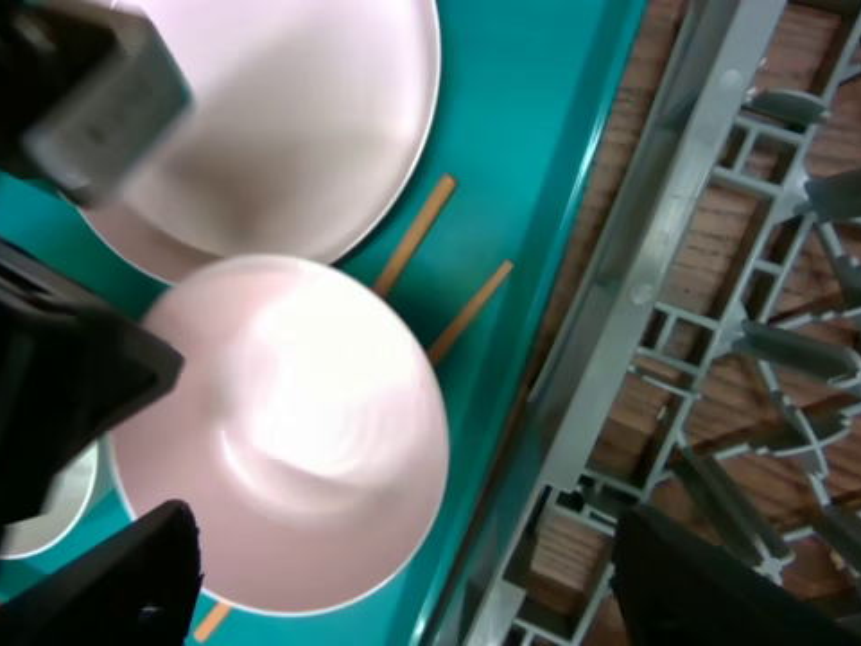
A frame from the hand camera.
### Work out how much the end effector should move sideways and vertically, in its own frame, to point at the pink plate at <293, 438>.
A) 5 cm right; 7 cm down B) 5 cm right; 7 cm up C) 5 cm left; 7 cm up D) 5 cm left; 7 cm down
D) 5 cm left; 7 cm down

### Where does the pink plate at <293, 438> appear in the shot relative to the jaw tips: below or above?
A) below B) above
B) above

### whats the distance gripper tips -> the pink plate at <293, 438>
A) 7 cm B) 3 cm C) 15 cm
C) 15 cm

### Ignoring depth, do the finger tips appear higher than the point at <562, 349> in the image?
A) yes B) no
B) no

